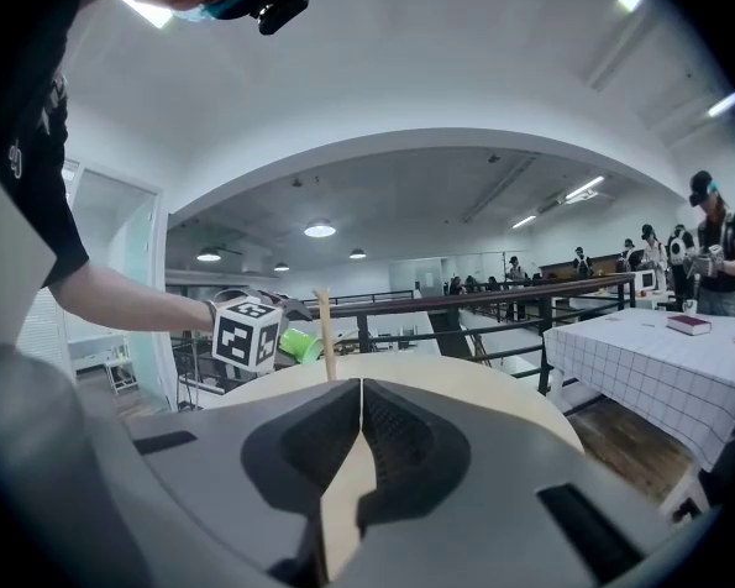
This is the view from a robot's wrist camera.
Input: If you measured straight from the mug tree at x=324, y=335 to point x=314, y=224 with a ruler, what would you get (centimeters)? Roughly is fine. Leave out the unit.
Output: 273
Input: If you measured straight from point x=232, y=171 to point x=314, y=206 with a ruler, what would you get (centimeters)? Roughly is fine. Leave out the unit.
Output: 320
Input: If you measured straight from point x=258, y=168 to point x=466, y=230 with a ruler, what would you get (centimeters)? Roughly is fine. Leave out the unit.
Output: 624
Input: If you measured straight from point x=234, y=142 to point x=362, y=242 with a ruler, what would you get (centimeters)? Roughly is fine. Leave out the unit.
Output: 504
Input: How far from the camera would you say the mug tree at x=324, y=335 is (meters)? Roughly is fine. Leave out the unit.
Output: 0.39
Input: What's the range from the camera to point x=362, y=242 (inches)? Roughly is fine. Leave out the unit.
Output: 242
